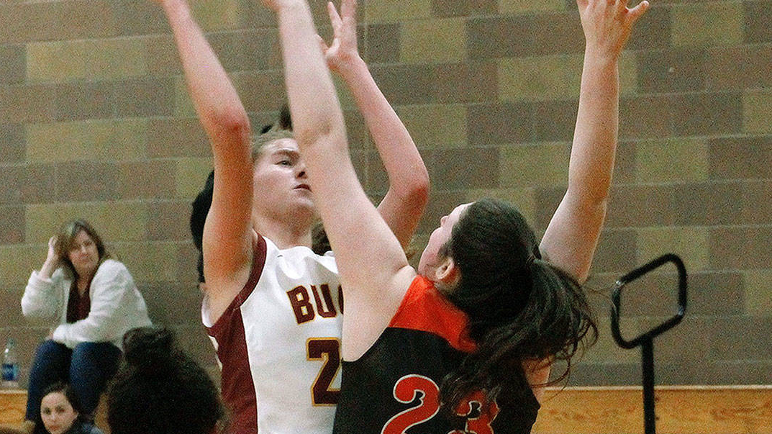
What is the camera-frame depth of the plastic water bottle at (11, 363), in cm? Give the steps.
Edges: (10, 338), (10, 388)
Real span across the view ≈ 29.6 cm
Span in the image = 388 - 338 = 50 px
Focal length ≈ 2310 px
Distance = focal length × real span / span in the image = 2310 × 29.6 / 50 = 1367.5 cm
